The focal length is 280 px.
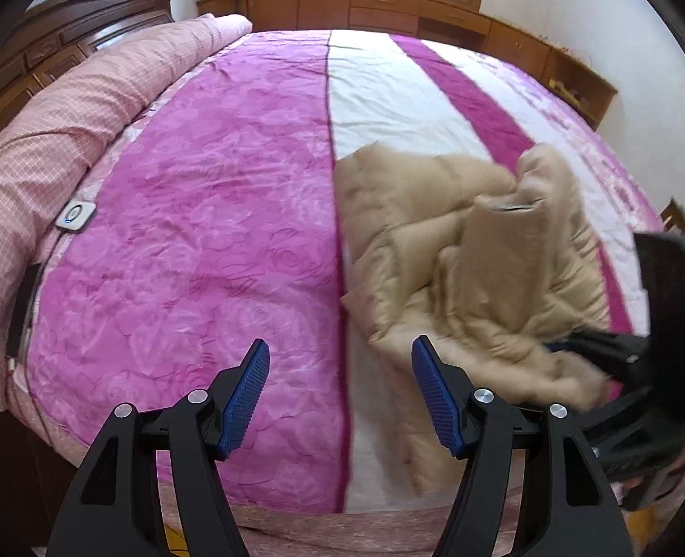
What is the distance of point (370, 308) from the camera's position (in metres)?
0.180

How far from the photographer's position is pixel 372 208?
0.633 feet

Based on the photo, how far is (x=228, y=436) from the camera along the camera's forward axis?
63mm

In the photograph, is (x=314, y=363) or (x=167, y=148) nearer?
(x=314, y=363)

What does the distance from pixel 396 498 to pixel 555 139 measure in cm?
82.8

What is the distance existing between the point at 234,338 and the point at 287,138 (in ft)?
1.045

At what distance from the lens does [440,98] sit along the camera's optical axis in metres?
0.514

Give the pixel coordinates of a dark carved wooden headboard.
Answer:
(88,19)

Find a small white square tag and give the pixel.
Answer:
(76, 215)

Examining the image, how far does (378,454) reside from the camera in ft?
0.589

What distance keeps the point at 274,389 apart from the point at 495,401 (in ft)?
0.573

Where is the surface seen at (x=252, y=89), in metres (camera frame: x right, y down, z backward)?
(-0.203, -0.428, -0.490)

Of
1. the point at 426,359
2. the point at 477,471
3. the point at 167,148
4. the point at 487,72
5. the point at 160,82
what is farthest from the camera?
the point at 487,72

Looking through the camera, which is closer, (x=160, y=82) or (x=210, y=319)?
(x=210, y=319)

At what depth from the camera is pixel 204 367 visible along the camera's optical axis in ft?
0.674

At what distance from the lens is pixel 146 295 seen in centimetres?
23.5

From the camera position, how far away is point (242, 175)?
34.0cm

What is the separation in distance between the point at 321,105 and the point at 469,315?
0.466 m

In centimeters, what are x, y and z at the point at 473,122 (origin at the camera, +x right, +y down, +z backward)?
(27.6, -32.7, -46.4)
